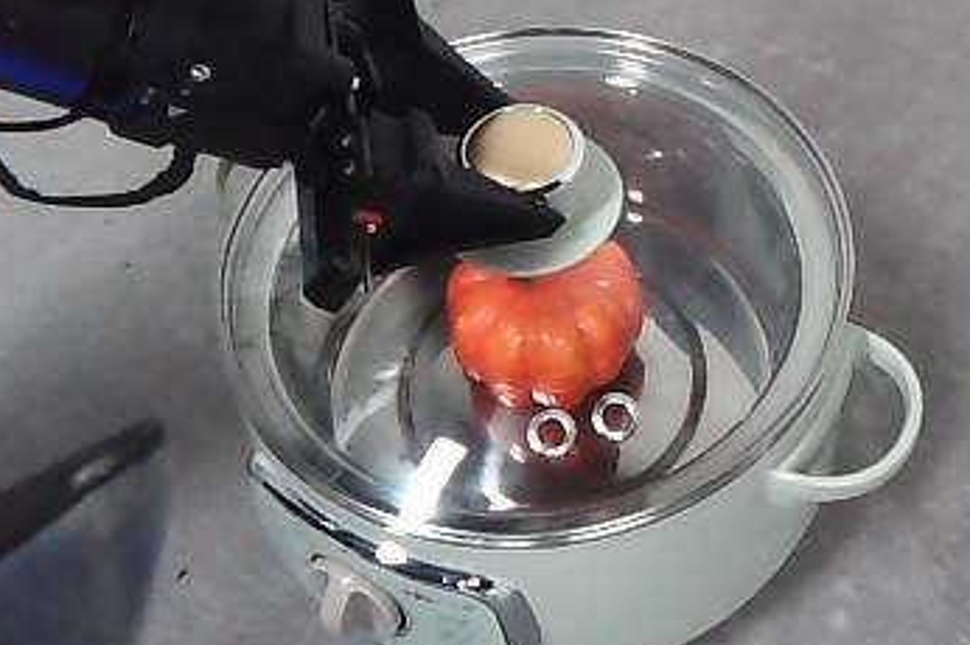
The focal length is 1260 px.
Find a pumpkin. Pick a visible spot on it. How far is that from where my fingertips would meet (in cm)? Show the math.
Where the fingertips would meet: at (618, 455), depth ~ 13.4 cm
Pumpkin: at (536, 340), depth ~ 49.6 cm
Ahead = object depth - fingertip depth = 49.6 - 13.4 = 36.2 cm
Right of the fingertips ~ -3.3 cm
Down from the fingertips ~ 2.5 cm
Total distance = sqrt(ahead**2 + right**2 + down**2) = sqrt(36.2**2 + (-3.3)**2 + 2.5**2) = 36.4 cm
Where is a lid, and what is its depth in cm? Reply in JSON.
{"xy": [738, 236], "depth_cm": 54.5}
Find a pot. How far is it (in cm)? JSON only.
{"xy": [458, 525], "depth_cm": 41.3}
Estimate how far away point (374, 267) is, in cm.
41.0
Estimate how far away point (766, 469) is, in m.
0.433
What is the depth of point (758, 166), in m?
0.523
